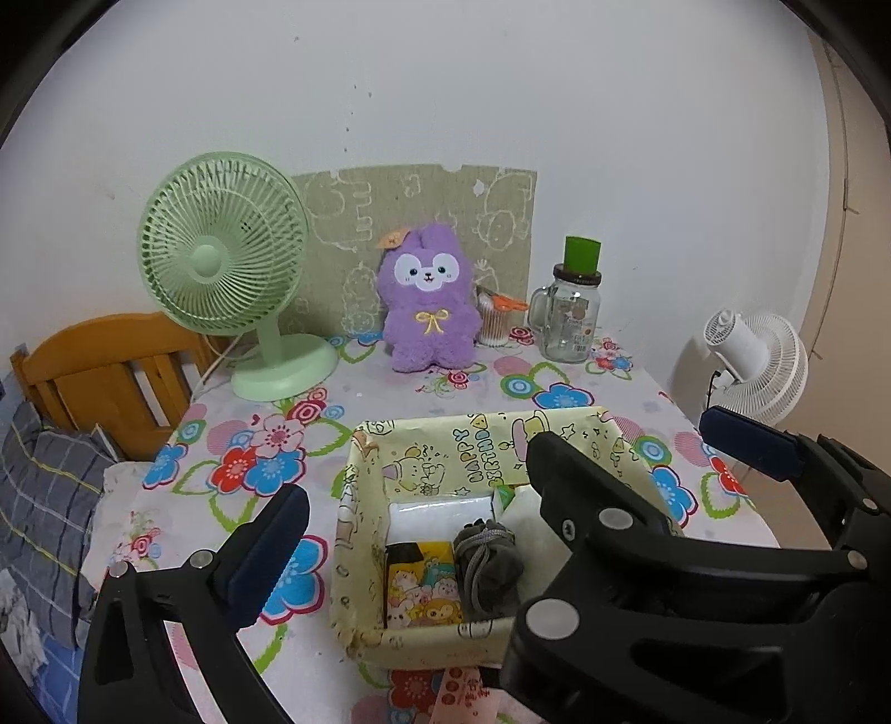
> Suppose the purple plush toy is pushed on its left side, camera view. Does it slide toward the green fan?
No
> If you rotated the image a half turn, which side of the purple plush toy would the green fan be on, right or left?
Right
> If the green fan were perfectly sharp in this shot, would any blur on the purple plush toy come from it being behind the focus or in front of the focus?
Behind the focus
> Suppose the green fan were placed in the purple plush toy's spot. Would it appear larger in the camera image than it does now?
No
